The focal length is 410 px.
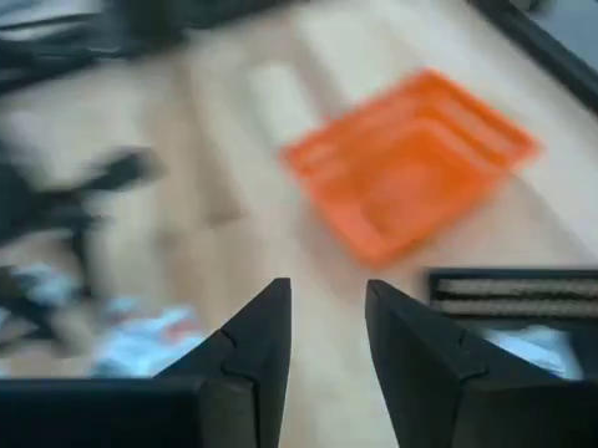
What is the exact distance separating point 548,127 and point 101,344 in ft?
1.359

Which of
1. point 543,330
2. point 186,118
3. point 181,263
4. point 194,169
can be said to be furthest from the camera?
point 186,118

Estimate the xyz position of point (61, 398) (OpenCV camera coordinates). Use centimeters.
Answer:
(-2.1, 1.5, 3.5)

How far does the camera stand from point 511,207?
0.321 m

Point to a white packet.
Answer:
(527, 349)

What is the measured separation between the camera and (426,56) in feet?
1.406

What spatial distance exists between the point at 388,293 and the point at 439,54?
15.97 inches

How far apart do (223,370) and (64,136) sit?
455 millimetres

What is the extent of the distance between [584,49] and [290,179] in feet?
1.035

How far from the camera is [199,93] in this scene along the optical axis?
438mm

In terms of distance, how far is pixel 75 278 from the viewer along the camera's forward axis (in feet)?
0.895

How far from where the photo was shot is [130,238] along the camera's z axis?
34.8cm

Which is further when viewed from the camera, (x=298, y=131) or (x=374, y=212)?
(x=298, y=131)

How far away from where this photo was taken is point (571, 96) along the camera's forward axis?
1.235 feet

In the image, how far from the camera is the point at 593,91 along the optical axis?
363 mm

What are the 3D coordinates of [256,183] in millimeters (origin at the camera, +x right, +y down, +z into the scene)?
(-39, -36, 364)

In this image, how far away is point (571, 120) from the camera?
1.186ft

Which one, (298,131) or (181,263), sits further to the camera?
(298,131)
